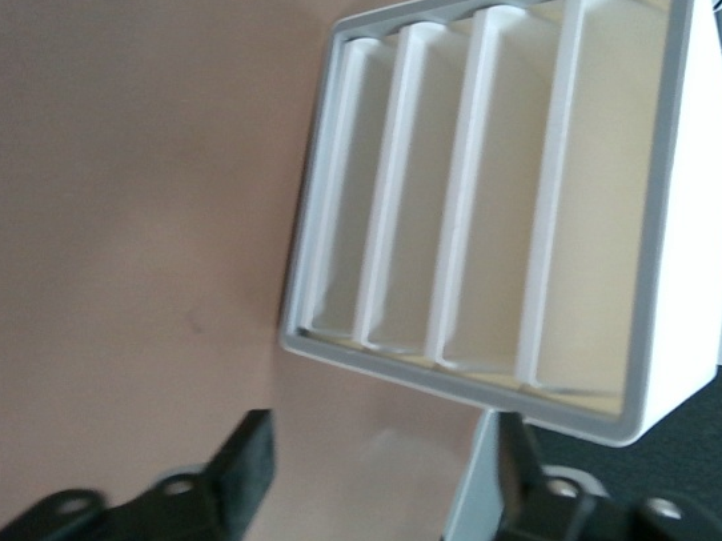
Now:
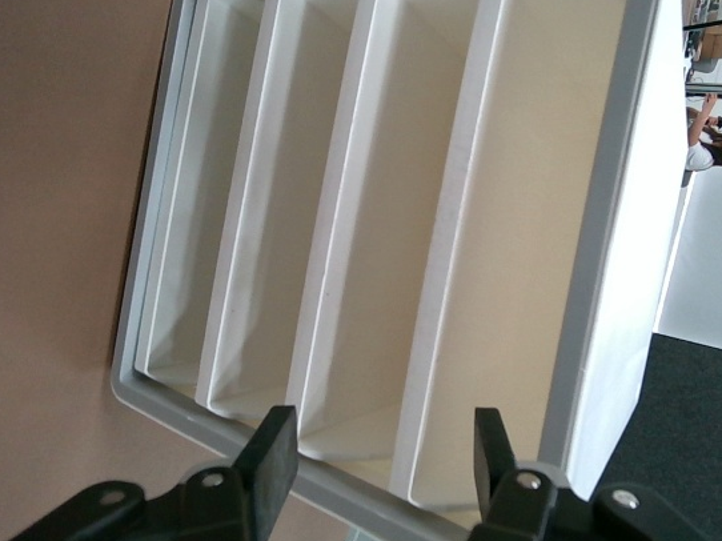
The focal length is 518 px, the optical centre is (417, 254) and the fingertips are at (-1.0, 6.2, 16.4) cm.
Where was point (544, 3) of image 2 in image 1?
[611, 28]
